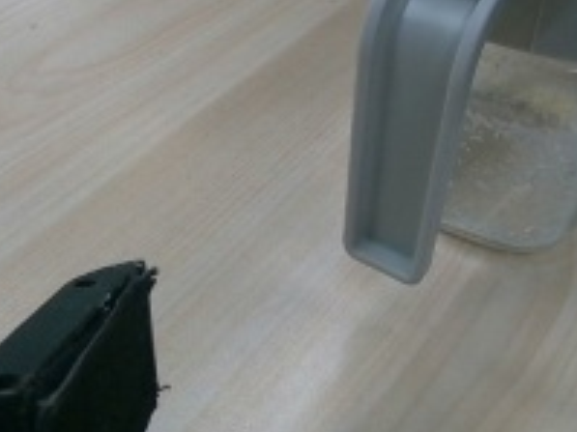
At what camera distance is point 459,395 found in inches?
6.22

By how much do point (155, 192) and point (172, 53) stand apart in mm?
80

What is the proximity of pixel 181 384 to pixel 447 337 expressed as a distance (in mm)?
73

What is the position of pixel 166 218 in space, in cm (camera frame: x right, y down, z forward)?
(-3.8, 0.1, 20.5)

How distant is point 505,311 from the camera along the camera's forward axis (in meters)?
0.17

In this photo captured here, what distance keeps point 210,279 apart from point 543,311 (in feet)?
0.32

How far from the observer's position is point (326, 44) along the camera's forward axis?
26.7 cm

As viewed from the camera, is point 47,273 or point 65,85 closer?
point 47,273

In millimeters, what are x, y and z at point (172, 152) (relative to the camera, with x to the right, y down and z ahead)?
(-40, -22, 226)

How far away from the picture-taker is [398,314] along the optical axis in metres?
0.18

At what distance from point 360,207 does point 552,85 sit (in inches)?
2.06

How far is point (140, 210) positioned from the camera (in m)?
0.21

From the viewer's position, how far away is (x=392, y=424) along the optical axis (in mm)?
154

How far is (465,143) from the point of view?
163 millimetres

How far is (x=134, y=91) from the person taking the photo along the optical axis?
250 mm

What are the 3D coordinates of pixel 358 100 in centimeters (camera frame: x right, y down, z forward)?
(1.4, -2.4, 13.0)

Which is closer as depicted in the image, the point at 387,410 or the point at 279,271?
the point at 387,410

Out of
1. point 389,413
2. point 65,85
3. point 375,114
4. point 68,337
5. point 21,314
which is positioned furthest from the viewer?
point 65,85

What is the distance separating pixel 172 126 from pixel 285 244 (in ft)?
0.23

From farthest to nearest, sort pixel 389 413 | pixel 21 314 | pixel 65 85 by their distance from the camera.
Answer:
pixel 65 85, pixel 21 314, pixel 389 413

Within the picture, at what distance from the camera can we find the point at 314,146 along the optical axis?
22.4 centimetres

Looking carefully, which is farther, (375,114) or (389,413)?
(389,413)

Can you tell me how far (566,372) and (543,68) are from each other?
0.261 feet
